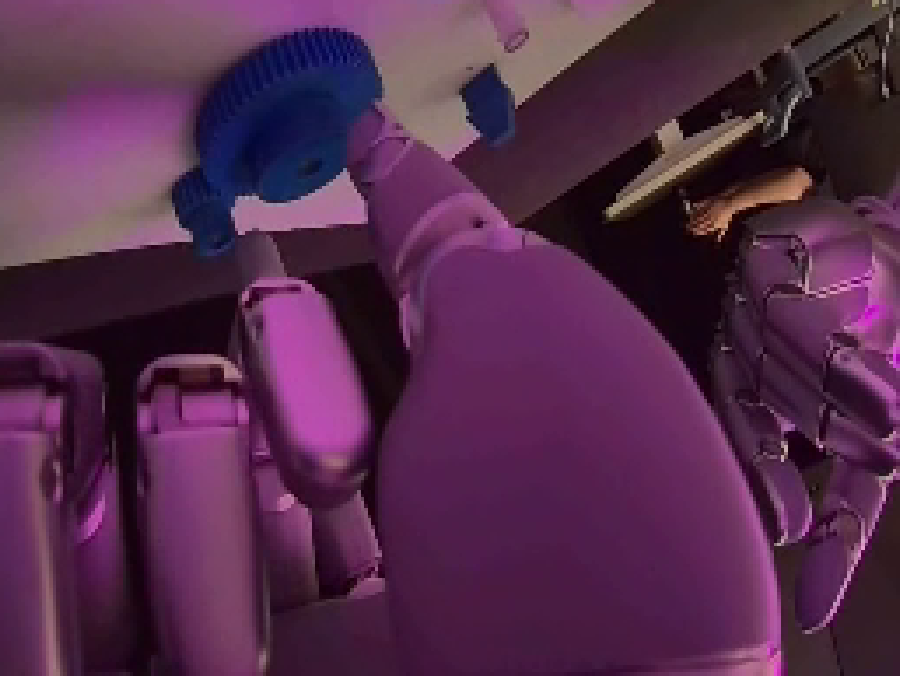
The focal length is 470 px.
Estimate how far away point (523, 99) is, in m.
0.240
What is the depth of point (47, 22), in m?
0.072
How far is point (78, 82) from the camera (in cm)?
8.9
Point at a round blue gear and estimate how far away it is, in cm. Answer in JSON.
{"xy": [278, 124], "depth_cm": 12.7}
